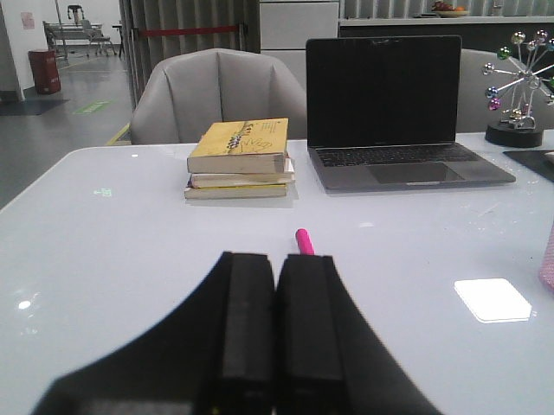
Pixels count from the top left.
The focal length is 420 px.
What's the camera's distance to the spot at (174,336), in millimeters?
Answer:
76 millimeters
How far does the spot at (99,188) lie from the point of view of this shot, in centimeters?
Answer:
67.8 centimeters
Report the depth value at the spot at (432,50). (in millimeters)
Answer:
813 millimeters
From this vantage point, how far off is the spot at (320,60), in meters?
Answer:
0.799 meters
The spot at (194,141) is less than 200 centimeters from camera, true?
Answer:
Yes
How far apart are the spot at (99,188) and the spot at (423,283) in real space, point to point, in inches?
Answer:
19.9 inches
